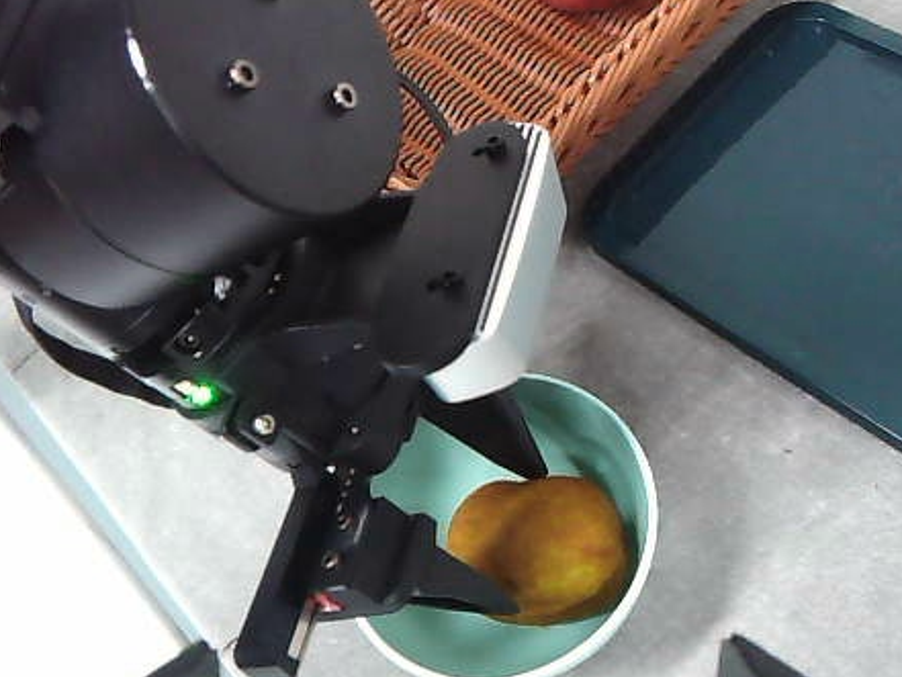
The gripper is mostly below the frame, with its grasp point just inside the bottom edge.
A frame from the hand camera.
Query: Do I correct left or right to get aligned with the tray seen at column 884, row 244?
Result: right
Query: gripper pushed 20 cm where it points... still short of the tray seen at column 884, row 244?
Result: Yes.
